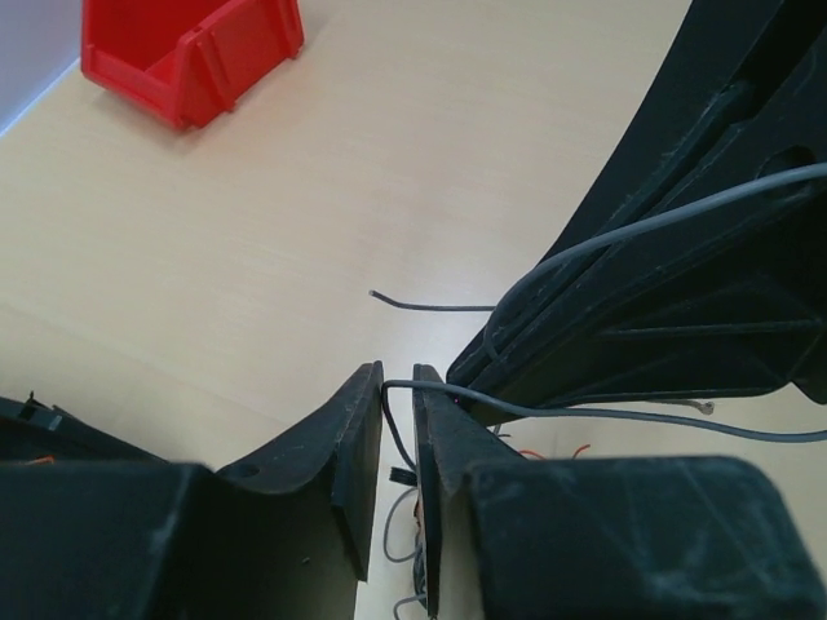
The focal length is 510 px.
To bring the tool in line with the red bin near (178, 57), nudge it left.
In camera coordinates, the red bin has a depth of 389 mm.
